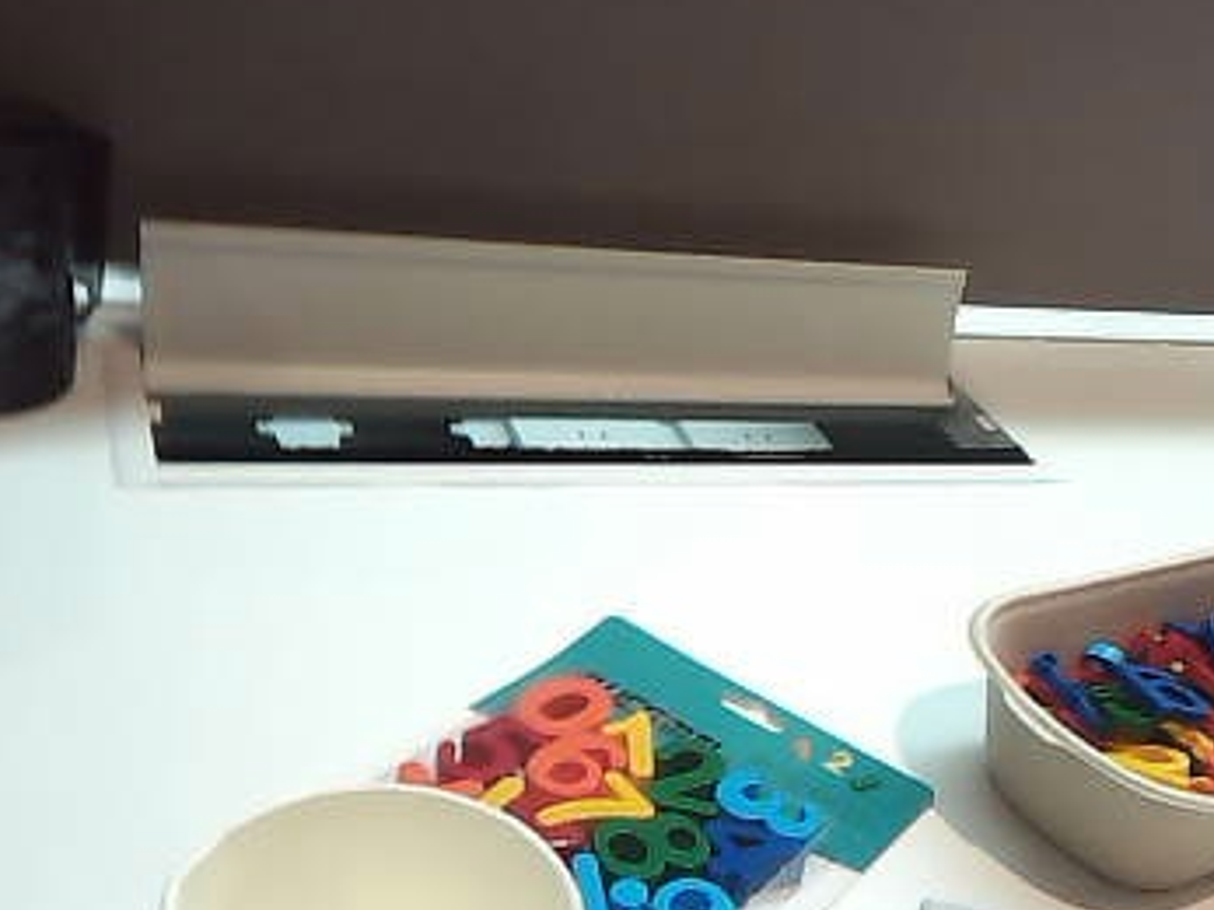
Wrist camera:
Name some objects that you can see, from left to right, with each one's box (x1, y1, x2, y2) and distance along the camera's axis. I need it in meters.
- colorful plastic number: [514, 676, 616, 738], 0.482 m
- colorful plastic number: [535, 770, 658, 826], 0.445 m
- colorful plastic number: [595, 812, 710, 882], 0.441 m
- colorful plastic number: [647, 742, 724, 816], 0.461 m
- colorful plastic number: [703, 816, 808, 903], 0.437 m
- colorful plastic number: [717, 766, 826, 840], 0.465 m
- colorful plastic number: [1085, 640, 1211, 718], 0.512 m

